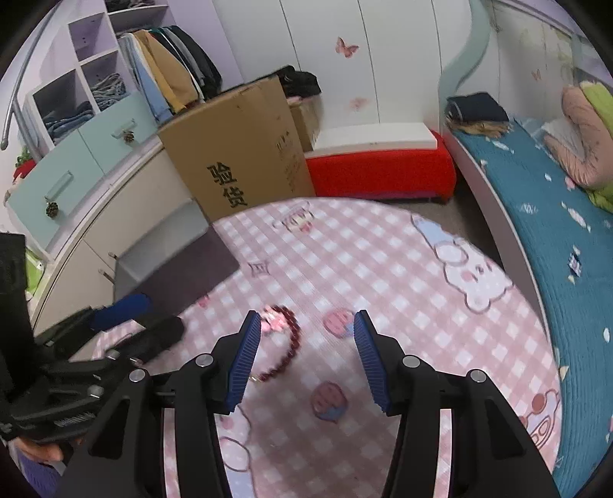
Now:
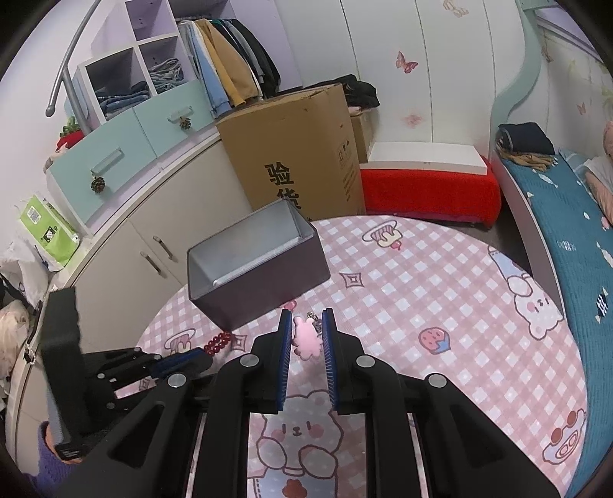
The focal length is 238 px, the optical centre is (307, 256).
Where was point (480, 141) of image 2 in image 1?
[429, 116]
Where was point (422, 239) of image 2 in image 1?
[333, 217]
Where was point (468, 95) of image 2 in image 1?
[413, 72]
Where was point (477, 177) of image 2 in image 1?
[427, 151]
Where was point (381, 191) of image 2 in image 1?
[329, 177]
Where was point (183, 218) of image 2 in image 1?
[135, 230]
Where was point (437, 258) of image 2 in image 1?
[349, 234]
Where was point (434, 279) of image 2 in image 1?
[343, 257]
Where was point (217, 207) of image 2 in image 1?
[167, 215]
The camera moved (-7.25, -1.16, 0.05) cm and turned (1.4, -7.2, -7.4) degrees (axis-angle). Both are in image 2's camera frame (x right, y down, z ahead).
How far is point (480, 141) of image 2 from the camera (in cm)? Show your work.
Match in image 1: (429, 116)
Lens distortion: too large to triangulate
Estimated depth ~ 100.9 cm
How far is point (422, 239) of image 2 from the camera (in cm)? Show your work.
Match in image 1: (333, 217)
Lens distortion: too large to triangulate
Estimated depth ~ 27.3 cm
